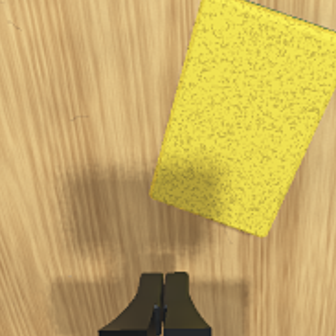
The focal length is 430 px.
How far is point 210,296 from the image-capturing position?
0.872 ft

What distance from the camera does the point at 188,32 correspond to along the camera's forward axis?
210mm

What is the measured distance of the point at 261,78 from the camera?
179 mm

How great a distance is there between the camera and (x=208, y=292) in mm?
265

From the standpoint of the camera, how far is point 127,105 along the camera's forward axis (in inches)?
9.12

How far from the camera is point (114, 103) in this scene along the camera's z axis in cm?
23.3

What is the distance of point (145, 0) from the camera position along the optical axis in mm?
210

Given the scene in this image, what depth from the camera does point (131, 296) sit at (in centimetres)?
28.2

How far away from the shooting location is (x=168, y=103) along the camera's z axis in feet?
0.740
